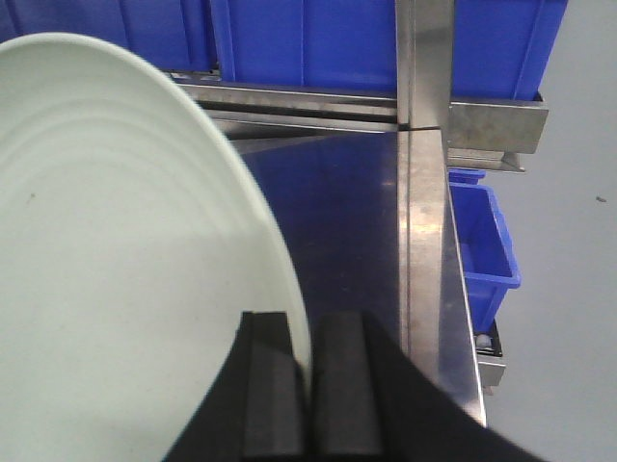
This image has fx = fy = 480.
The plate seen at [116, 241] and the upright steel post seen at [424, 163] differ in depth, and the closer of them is the plate.
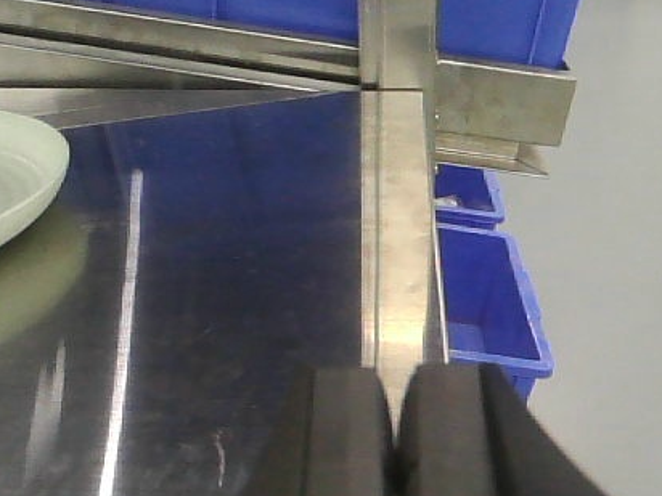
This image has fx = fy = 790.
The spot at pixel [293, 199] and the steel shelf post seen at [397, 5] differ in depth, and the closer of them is the spot at pixel [293, 199].
